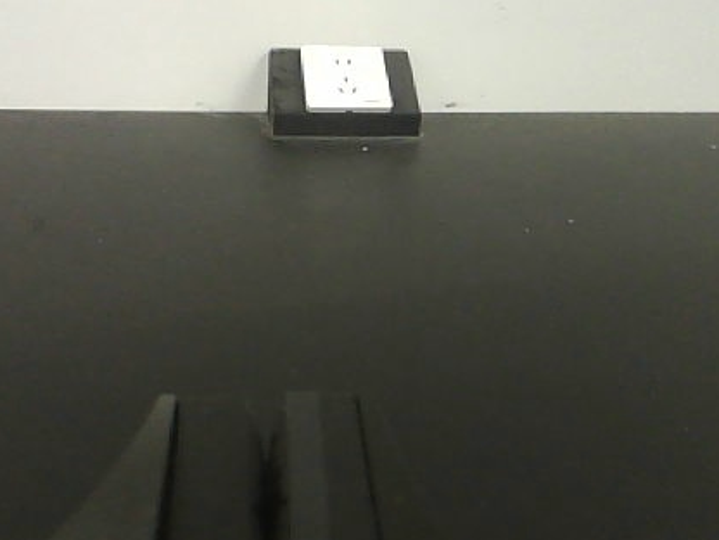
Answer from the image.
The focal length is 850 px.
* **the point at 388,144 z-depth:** 81 centimetres
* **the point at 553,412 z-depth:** 44 centimetres
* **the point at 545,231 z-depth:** 65 centimetres
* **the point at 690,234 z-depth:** 66 centimetres
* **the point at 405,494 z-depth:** 10 centimetres
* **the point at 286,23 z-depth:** 85 centimetres
